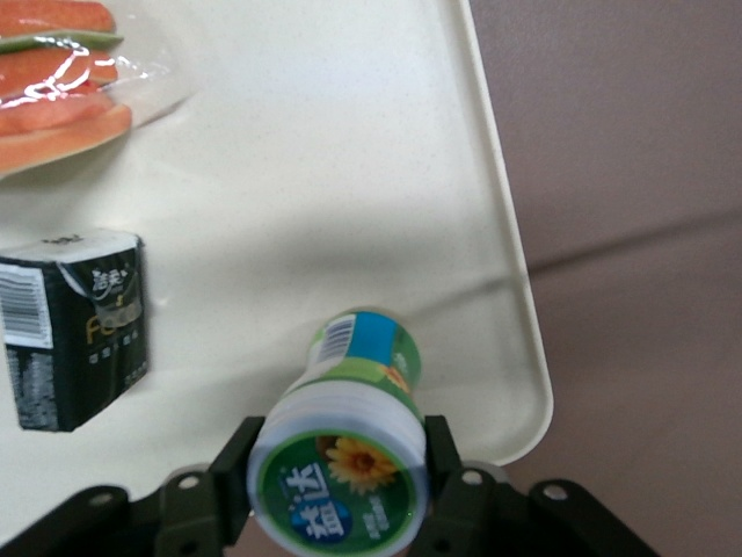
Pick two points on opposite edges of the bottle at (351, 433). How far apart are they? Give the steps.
Actual size ≈ 4.7 cm
Endpoints: (260, 433), (423, 433)
Apparent size = 423 − 260 = 163 px
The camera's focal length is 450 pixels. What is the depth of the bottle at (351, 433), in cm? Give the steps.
Distance from the camera = focal length × actual size / apparent size = 450 × 4.7 / 163 = 13.0 cm
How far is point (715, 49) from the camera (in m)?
0.18
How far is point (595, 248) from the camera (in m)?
0.20
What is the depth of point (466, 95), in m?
0.18
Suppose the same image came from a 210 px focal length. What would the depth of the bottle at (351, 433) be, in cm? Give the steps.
Distance from the camera = focal length × actual size / apparent size = 210 × 4.7 / 163 = 6.1 cm
